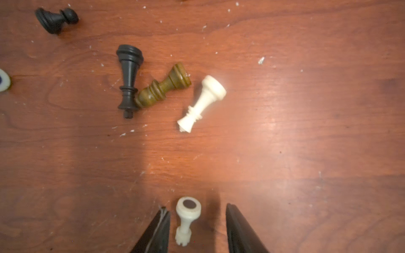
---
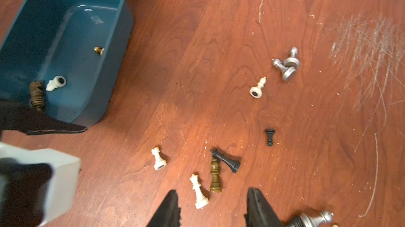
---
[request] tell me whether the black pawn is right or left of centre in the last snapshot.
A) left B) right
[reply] B
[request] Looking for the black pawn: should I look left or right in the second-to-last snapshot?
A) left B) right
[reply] A
